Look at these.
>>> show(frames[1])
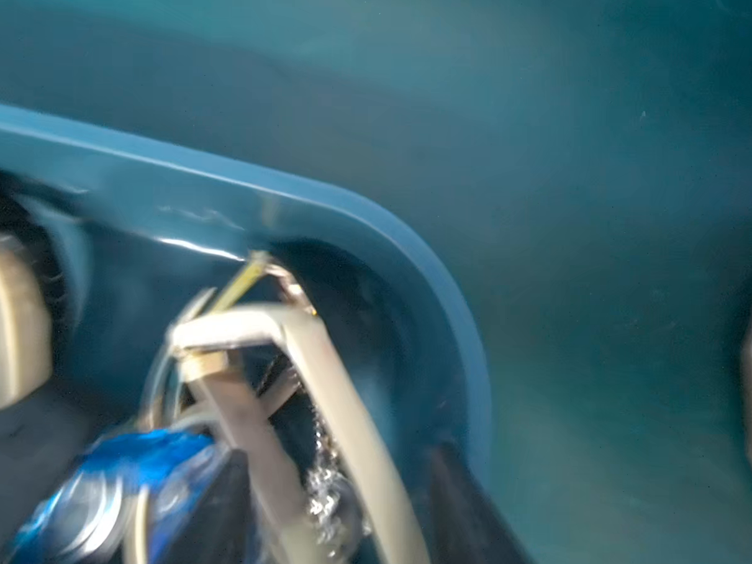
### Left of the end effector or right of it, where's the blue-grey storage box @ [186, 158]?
Left.

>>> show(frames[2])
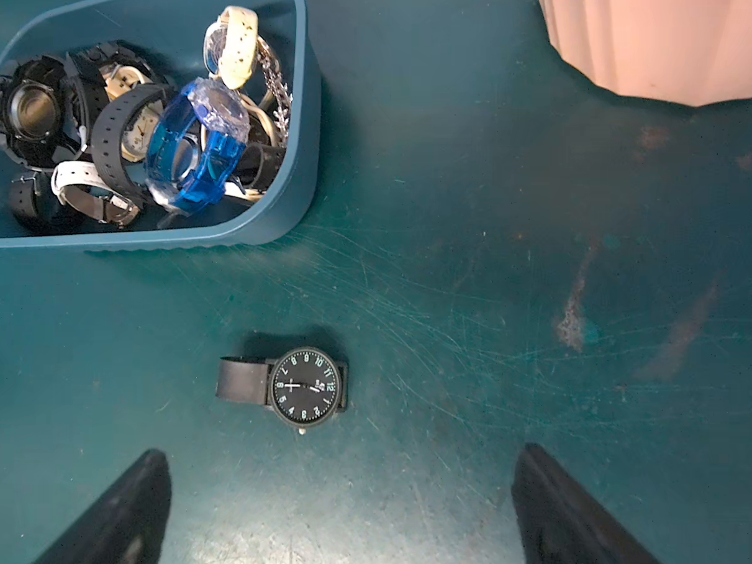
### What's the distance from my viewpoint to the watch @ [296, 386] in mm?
232 mm.

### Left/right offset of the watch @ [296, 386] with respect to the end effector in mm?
20 mm left.

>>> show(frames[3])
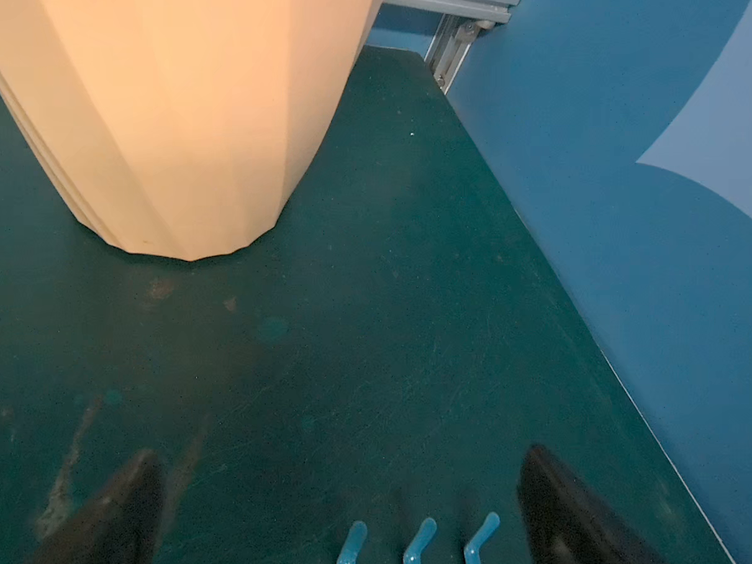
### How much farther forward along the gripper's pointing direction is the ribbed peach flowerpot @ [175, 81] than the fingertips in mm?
90 mm.

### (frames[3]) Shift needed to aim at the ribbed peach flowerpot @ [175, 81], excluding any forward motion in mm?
55 mm left, 70 mm up.

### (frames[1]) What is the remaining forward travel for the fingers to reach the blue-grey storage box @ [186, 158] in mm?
37 mm.

